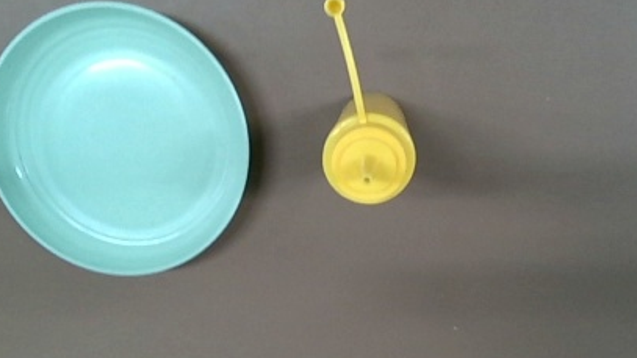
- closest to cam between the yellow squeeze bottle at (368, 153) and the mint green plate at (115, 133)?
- the yellow squeeze bottle
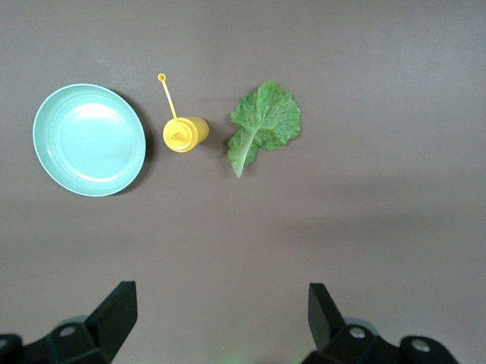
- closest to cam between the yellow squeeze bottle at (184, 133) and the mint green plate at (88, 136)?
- the yellow squeeze bottle
